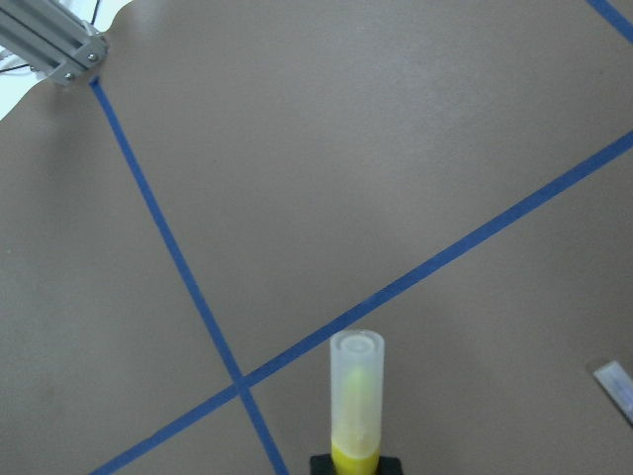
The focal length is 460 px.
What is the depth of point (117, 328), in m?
0.41
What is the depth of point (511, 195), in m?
0.33
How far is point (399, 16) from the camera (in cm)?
37.8
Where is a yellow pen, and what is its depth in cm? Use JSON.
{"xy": [356, 397], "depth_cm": 14.7}
